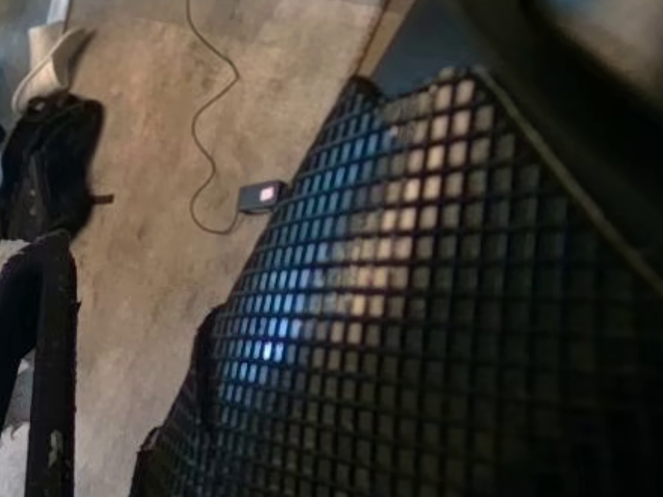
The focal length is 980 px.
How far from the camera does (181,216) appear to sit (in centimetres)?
203.7

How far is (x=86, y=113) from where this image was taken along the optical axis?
2.375 metres

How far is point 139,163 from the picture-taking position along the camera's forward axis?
2.204m

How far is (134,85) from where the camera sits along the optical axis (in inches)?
90.44

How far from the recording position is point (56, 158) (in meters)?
2.335

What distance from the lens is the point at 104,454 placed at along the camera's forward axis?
6.571 feet

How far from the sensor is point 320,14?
75.06 inches

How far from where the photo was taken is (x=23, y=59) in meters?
2.732
